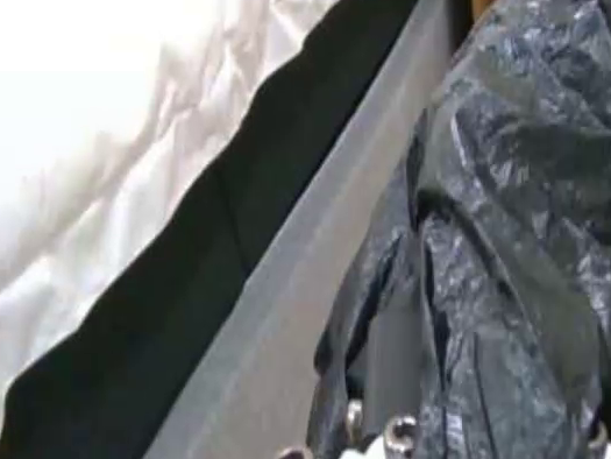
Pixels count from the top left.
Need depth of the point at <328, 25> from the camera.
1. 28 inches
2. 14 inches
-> 1
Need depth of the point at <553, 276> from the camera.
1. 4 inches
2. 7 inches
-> 1
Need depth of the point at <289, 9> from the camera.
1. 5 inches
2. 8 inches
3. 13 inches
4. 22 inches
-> 4
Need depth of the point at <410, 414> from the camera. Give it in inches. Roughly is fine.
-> 4 inches.
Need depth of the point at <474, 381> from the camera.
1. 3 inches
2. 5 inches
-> 1
